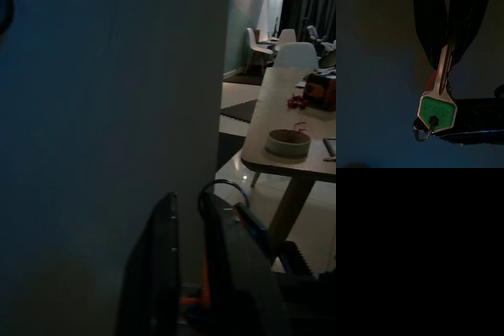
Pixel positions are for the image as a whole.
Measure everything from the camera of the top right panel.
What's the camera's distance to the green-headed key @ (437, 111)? about 3.3 inches
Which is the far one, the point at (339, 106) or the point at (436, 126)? the point at (339, 106)
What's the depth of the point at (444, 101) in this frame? about 3.3 inches
